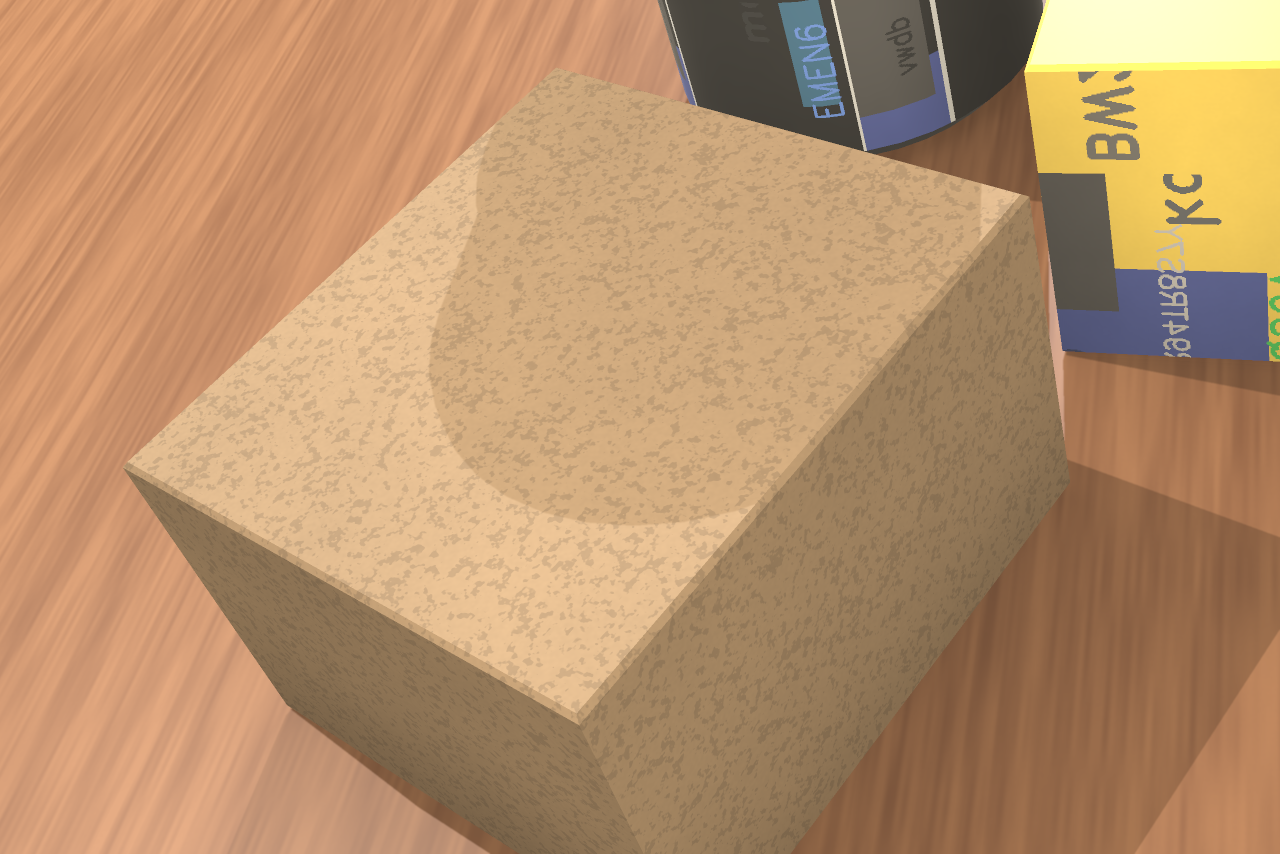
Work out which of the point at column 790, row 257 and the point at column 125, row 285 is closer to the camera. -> That would be the point at column 790, row 257.
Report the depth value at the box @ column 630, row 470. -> 23.5 cm or so.
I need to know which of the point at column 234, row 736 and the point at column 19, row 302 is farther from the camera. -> It would be the point at column 19, row 302.
